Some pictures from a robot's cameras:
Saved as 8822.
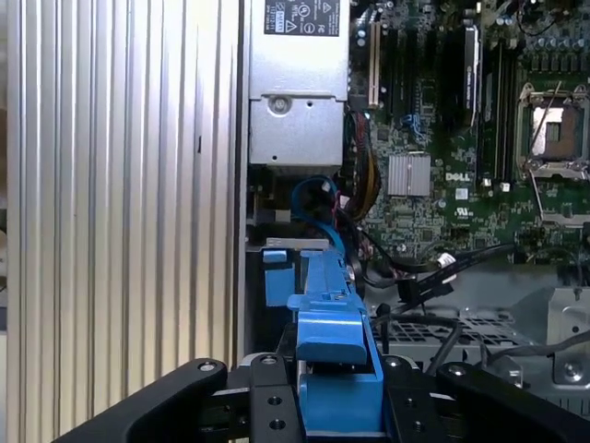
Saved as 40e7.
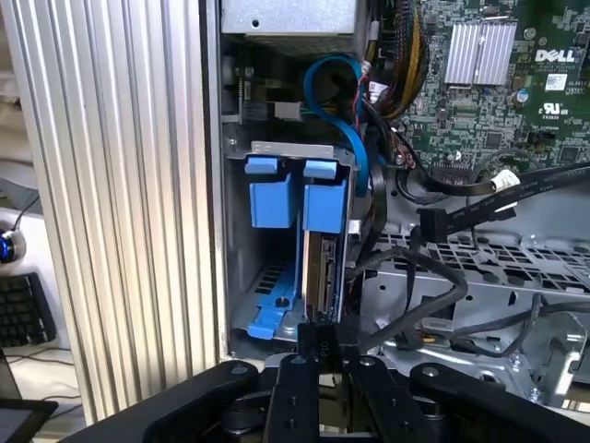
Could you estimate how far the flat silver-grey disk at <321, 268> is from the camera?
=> 22 cm
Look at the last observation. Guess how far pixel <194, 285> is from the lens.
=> 42 cm
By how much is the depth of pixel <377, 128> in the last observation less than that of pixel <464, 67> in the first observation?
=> 7 cm
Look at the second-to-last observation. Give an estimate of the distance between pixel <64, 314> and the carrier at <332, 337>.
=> 42 cm
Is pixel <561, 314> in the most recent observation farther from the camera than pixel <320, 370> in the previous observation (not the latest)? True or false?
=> true
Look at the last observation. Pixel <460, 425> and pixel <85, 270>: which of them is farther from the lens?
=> pixel <85, 270>
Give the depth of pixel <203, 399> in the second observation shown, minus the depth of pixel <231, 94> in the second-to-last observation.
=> -32 cm
